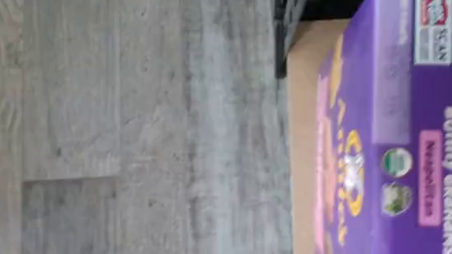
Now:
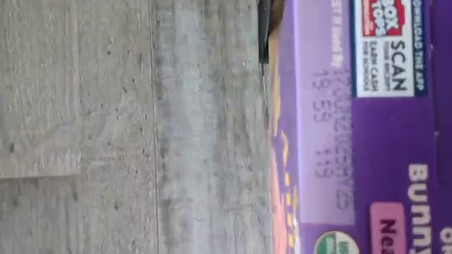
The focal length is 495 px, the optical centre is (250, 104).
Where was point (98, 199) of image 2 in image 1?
[134, 198]
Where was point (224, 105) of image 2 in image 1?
[245, 115]
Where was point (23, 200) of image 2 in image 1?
[68, 199]
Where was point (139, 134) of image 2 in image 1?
[171, 140]
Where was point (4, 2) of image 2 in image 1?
[55, 26]
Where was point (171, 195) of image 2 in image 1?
[197, 194]
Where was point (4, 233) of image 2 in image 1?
[50, 228]
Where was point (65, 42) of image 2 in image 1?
[108, 60]
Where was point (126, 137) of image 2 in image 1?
[159, 142]
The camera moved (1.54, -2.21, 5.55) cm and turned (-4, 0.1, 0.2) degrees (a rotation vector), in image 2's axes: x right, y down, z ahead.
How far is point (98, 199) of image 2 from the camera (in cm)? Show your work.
In image 1: (134, 198)
Lens distortion: small
Corrected for the turn = (134, 198) rotated by (4, -0.1, -0.2) degrees = (135, 163)
Parallax in x = 135 - 98 = 37 px
Pixels from centre = 135 - 250 = -115 px
Depth = (focal length * move right - pixels from centre * move ahead) / parallax = (495 * 1.54 - (-115) * 5.55) / 37 = (762.3 - (-638.25)) / 37 = 1400.55 / 37 = 37.9 cm
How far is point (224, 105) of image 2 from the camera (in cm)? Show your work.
In image 1: (245, 115)
Lens distortion: small
Corrected for the turn = (245, 115) rotated by (4, -0.1, -0.2) degrees = (244, 80)
Parallax in y = 80 - 105 = -25 px
Pixels from centre = 80 - 104 = -24 px
Depth = (focal length * move down - pixels from centre * move ahead) / parallax = (495 * (-2.21) - (-24) * 5.55) / (-25) = (-1093.95 - (-133.2)) / (-25) = -960.75 / (-25) = 38.4 cm
